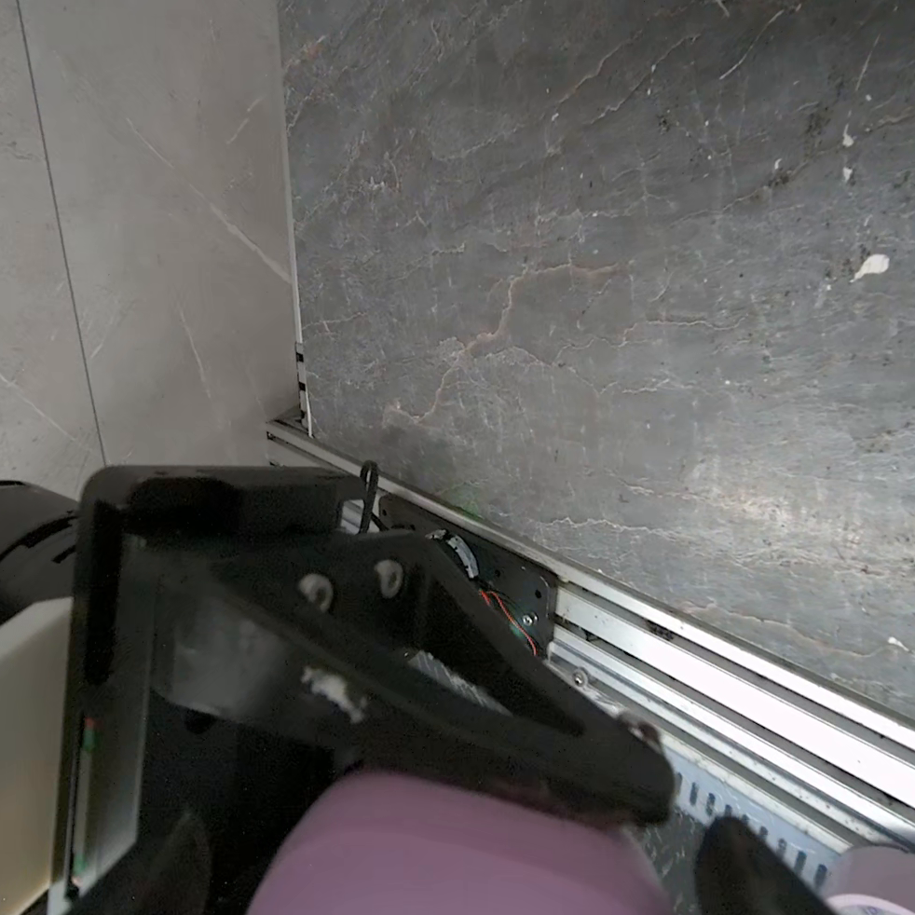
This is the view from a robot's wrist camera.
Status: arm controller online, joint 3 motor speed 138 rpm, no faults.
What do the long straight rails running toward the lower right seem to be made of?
They seem to be made of silvery metal, probably aluminium.
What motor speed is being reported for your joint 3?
138 rpm
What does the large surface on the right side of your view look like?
It is a dark grey, stone-like surface with pale veins and a few white specks.
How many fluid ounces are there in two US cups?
There are 16 US fluid ounces in two US cups.
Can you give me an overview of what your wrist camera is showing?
Black gripper parts fill the lower left of the view, with a smooth pinkish-purple object at the bottom edge. Behind them, metal rails run diagonally toward the lower right, with a dark plate and some thin reddish wires near them. Veined grey surfaces, a lighter one on the left and a darker one on the right, fill the rest of the view.
